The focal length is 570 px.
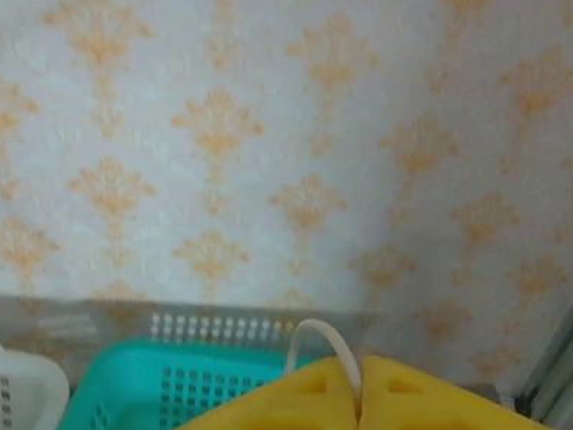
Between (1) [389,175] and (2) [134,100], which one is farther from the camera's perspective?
(1) [389,175]

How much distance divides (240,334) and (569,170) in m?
0.314

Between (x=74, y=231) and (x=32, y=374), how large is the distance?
105mm

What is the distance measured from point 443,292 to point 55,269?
32.4cm

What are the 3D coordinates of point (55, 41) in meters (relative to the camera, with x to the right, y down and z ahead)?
(-0.137, -0.105, 0.353)

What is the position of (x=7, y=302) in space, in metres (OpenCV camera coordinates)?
(-0.226, 0.071, 0.505)

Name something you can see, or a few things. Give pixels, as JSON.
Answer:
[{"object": "white cord", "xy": [325, 330]}]

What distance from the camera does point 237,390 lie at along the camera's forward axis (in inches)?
18.70

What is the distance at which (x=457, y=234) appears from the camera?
0.455m

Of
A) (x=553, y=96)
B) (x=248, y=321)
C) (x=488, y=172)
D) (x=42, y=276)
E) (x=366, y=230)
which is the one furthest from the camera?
(x=248, y=321)

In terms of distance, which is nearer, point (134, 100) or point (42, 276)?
point (134, 100)

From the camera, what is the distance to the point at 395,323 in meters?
0.529

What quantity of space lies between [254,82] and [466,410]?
319 mm

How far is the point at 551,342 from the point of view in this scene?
54.3cm

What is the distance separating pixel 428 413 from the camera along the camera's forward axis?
72 mm

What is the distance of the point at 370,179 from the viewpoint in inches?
16.51

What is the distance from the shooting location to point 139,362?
466 mm

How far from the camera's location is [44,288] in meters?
0.495
